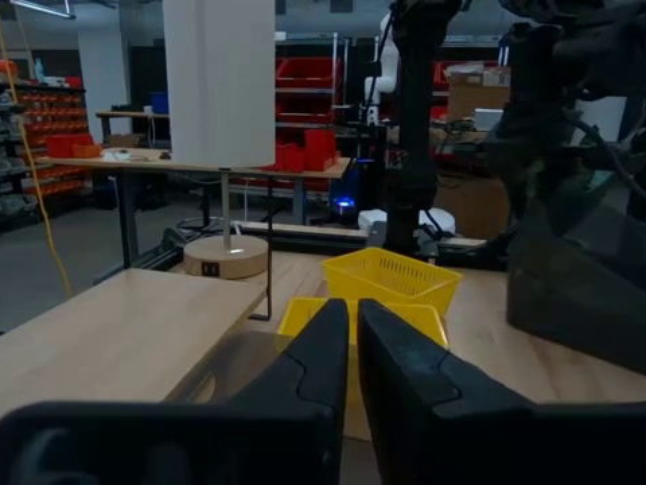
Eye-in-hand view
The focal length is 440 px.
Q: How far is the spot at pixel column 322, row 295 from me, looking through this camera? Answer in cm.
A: about 62.7 centimetres
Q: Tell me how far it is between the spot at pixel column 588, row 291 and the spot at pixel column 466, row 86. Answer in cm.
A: about 207.8 centimetres
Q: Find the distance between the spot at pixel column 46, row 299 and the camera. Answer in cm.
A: about 223.9 centimetres
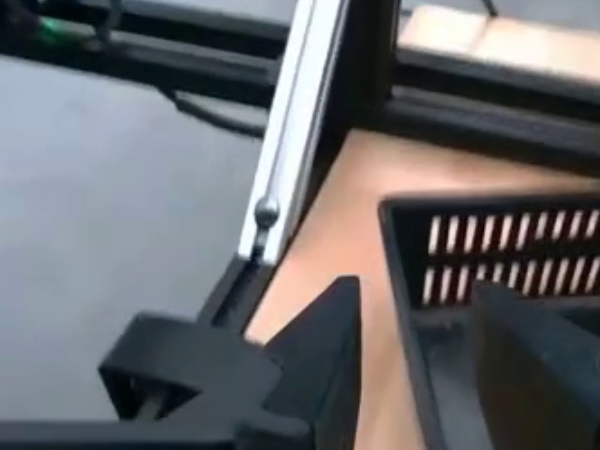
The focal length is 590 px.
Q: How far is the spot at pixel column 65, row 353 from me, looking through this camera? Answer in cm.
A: about 118.4 centimetres
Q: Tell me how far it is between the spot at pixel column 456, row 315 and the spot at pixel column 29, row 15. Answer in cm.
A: about 31.5 centimetres
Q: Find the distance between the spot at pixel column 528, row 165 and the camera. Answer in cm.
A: about 30.1 centimetres
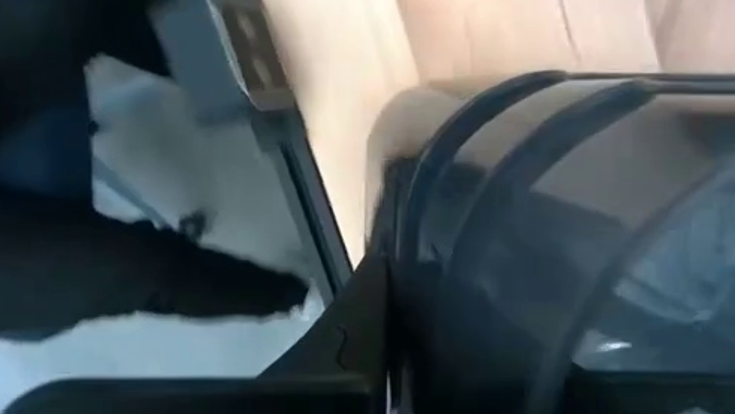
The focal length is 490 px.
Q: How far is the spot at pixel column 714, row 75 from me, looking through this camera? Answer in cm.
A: about 18.5 centimetres
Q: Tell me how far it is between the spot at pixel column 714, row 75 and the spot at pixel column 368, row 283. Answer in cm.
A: about 17.5 centimetres
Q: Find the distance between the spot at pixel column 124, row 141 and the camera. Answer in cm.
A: about 109.1 centimetres
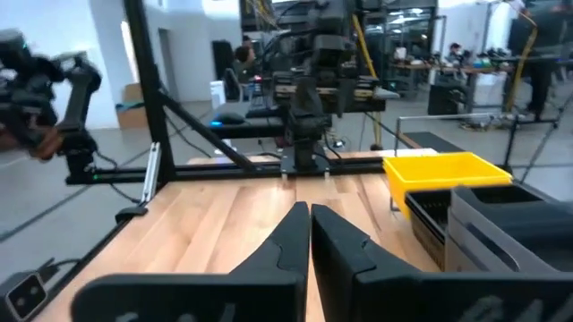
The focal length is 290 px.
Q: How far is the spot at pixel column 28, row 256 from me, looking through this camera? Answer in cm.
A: about 178.7 centimetres
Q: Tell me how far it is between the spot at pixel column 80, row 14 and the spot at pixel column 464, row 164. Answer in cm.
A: about 526.4 centimetres
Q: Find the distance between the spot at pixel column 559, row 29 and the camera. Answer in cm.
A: about 334.1 centimetres
